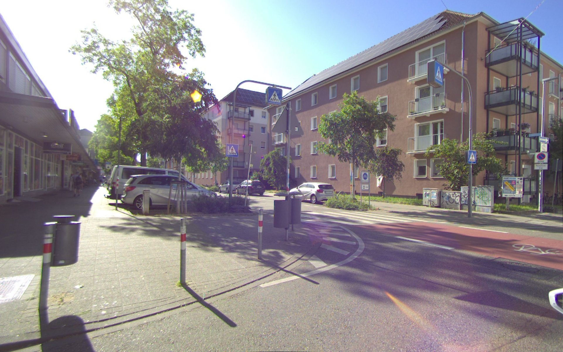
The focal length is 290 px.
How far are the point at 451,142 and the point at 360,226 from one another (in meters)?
11.4

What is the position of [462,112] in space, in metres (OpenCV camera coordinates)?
(12.42, -4.36, 19.99)

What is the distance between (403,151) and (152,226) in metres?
21.2

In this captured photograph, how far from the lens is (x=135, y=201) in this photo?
12.4m

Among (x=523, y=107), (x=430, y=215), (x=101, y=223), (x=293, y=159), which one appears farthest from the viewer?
(x=293, y=159)

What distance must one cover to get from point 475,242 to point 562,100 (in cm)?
3258

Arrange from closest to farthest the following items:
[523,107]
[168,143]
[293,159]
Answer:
[168,143] < [523,107] < [293,159]

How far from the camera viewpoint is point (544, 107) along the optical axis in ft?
86.1

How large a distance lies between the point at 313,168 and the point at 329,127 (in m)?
17.1

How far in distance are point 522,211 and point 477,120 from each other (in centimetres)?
713

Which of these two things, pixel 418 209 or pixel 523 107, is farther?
pixel 523 107

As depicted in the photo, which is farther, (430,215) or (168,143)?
(430,215)

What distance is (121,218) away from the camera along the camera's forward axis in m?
9.00

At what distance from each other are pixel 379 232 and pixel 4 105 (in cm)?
1272

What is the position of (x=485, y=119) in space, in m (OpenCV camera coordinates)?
(14.04, -3.91, 20.11)

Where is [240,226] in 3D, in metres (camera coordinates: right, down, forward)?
(-1.25, 1.34, 8.41)

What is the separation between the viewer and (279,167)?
1397 inches

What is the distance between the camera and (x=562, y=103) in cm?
2889

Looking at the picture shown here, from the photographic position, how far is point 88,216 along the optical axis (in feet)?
29.7

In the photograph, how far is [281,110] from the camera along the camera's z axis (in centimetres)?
679

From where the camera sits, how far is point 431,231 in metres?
8.48

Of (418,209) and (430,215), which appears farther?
(418,209)

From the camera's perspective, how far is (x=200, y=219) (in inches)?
376
